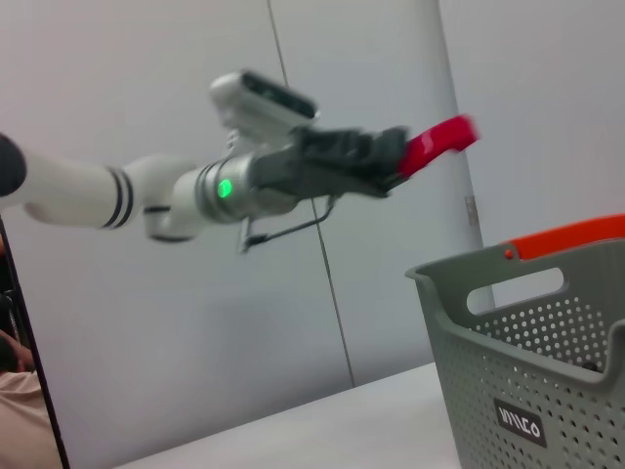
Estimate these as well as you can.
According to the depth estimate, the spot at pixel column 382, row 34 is 882mm from the camera.
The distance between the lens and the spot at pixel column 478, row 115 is 862mm.
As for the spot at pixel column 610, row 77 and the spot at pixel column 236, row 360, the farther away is the spot at pixel column 236, row 360.
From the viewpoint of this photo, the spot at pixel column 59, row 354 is 776mm away.
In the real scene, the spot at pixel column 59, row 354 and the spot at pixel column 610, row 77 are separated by 742mm, point to point.
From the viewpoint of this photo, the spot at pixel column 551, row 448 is 378mm away.
